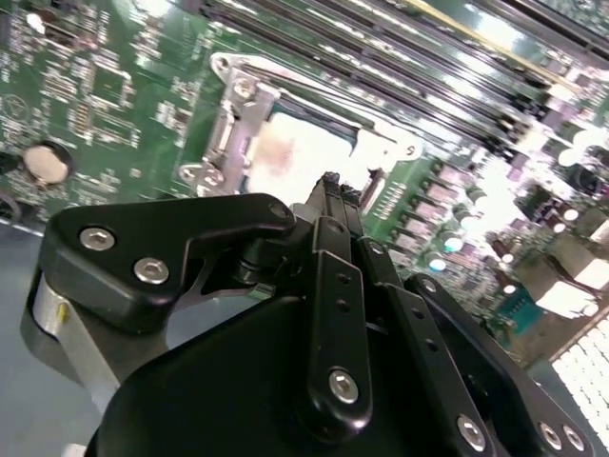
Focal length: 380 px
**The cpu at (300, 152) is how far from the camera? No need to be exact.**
17 centimeters

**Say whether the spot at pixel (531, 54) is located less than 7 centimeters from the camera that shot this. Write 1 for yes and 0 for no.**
0

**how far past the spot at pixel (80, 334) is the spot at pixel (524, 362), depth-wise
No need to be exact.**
14 centimeters

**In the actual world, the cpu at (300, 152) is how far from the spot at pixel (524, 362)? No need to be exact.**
17 centimeters

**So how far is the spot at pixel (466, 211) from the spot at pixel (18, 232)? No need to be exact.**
24 centimeters

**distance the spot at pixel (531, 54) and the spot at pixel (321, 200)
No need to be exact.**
11 centimeters

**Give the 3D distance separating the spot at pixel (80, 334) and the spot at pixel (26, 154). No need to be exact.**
16 centimeters

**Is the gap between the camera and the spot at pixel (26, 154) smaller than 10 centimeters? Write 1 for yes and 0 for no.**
0

